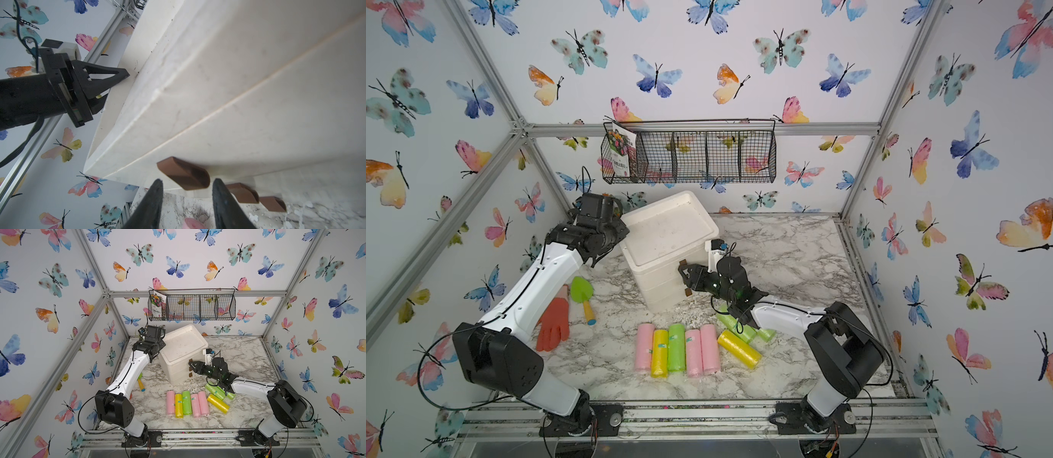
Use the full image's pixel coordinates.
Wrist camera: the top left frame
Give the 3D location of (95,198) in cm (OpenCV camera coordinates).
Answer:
(-37.0, 33.0, 53.6)

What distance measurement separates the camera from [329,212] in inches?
6.19

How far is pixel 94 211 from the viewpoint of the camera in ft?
1.74

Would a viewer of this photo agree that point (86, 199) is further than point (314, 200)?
Yes

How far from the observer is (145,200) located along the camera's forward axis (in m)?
0.07

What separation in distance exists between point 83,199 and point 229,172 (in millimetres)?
663

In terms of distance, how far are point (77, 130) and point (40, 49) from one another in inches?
17.87

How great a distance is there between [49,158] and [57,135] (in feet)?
0.27

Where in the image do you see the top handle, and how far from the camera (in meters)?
[184, 172], 0.087 meters

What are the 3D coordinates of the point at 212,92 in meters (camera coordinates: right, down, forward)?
(0.010, -0.007, 0.044)

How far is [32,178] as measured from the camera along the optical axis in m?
0.44

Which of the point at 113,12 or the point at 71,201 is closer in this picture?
the point at 71,201

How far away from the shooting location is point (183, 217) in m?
0.32

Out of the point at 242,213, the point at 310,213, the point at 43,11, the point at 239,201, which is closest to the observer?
the point at 242,213

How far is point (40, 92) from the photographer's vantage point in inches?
5.71

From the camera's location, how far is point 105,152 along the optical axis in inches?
3.67

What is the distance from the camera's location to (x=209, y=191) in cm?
14.6
